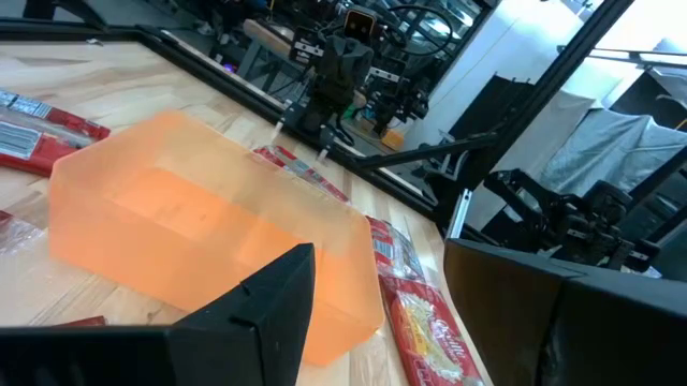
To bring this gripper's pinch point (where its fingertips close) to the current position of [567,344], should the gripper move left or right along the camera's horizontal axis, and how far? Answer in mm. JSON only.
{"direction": "right", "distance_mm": 23}

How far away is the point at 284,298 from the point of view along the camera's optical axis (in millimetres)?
76

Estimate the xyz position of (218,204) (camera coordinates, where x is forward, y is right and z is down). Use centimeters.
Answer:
(41.2, -15.2, 0.9)

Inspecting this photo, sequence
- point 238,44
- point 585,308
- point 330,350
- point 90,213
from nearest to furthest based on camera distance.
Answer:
point 585,308, point 90,213, point 330,350, point 238,44

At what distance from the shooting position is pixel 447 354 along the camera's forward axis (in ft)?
1.33

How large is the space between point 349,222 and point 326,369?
0.553 ft

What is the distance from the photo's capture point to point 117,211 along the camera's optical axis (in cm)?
22.6

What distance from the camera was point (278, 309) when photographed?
73mm

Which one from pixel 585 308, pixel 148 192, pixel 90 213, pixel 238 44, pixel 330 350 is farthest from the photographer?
pixel 238 44

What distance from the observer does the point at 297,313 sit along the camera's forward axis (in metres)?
0.09

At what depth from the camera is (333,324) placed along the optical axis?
10.58 inches

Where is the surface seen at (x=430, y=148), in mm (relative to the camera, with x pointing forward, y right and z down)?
(808, 196, -111)

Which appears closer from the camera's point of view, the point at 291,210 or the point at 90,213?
the point at 90,213

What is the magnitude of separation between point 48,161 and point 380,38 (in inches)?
20.13

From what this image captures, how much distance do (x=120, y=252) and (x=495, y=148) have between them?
725 millimetres

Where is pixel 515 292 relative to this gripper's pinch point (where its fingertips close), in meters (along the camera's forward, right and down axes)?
(-0.042, 0.023, 0.000)

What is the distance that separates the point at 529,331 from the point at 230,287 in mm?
234

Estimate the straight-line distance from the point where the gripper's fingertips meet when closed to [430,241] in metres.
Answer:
0.66

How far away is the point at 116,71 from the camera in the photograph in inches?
21.68

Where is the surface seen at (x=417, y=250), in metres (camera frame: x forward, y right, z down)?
(0.651, 0.132, 0.101)

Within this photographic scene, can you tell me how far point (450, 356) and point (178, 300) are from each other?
305 mm

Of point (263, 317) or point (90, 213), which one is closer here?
point (263, 317)

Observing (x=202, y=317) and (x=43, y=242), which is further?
(x=43, y=242)

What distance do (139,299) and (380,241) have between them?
0.37 m

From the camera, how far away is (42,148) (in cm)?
29.8

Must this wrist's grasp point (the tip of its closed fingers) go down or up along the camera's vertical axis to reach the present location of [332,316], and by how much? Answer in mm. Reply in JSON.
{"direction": "down", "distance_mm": 73}

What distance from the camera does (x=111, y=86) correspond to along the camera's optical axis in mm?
504
